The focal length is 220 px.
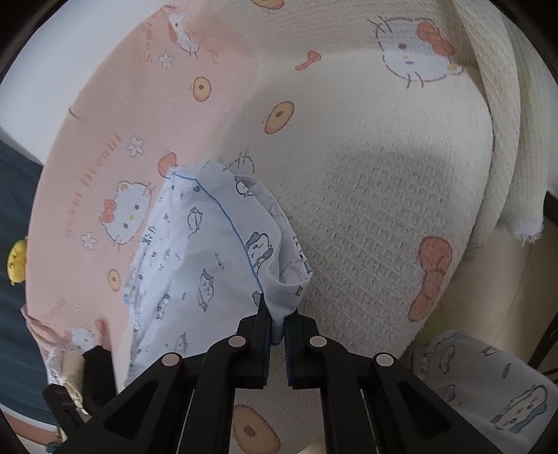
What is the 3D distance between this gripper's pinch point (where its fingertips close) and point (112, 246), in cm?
56.3

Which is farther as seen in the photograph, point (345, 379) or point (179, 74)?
point (179, 74)

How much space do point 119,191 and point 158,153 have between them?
0.526ft

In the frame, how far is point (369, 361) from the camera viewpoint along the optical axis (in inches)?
2.53

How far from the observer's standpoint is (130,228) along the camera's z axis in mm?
461

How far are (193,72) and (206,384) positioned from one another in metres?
0.660

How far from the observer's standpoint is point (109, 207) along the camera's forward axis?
1.512 ft

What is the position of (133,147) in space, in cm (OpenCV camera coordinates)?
(-42.0, -26.1, 47.0)

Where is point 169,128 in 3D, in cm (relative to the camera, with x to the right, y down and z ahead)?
(-30.3, -29.9, 47.5)

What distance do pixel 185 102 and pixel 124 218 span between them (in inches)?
14.10

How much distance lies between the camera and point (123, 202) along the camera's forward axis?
0.474m

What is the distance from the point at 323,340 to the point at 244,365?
0.032 m

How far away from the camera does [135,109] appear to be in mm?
439

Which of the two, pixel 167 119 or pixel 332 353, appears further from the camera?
pixel 167 119

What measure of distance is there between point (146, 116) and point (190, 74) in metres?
0.173

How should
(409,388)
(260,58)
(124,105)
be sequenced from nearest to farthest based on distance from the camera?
(409,388) → (260,58) → (124,105)

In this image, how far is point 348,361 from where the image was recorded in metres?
0.062

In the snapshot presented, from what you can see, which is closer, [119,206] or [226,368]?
[226,368]

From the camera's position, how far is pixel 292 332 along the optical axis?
84 mm

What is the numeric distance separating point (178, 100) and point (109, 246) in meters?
0.446

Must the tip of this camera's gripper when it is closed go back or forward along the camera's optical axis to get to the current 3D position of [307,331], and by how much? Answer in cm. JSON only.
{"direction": "back", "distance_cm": 4.5}

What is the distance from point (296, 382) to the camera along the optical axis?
0.063m

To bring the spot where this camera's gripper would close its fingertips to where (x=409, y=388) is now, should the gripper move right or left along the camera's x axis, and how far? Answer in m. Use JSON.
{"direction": "right", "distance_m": 0.040}

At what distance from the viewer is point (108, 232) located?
0.457 meters

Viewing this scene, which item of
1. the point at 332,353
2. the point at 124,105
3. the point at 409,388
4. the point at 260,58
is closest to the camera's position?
the point at 409,388

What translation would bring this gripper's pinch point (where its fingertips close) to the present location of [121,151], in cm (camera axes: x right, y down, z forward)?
(-46.2, -28.8, 33.1)

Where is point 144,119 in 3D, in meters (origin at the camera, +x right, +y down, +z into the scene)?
(-0.389, -0.340, 0.458)
